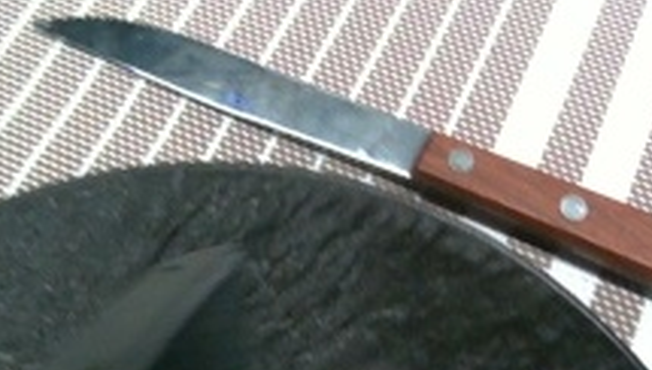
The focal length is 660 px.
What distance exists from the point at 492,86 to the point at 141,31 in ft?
0.299

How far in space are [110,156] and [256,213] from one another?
52 mm

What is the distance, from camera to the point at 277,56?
175 mm

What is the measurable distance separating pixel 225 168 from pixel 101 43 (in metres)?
0.067

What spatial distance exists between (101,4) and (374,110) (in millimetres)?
79

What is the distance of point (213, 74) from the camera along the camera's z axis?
174 millimetres

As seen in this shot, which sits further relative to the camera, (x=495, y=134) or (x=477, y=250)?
(x=495, y=134)

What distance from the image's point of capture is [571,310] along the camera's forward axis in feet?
0.379

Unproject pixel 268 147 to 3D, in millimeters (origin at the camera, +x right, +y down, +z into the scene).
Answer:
(-13, -9, 165)

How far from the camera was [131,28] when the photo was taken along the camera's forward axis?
18.3 cm

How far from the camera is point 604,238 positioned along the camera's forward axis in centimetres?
13.3

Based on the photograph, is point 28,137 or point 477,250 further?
point 28,137

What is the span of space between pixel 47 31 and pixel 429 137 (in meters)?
0.104

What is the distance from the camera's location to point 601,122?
0.512ft

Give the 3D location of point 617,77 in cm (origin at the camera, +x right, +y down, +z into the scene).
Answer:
(7.4, -2.8, 16.1)

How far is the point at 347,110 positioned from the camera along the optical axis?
165 millimetres

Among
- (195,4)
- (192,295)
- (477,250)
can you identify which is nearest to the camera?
(192,295)

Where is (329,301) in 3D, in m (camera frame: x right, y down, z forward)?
(0.001, 0.023, 0.130)

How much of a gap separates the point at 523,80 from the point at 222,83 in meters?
0.075

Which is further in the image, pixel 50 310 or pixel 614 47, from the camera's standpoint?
pixel 614 47

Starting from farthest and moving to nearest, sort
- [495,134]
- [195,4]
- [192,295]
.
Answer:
[195,4]
[495,134]
[192,295]

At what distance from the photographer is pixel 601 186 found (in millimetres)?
149

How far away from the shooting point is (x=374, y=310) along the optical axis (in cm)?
12.7
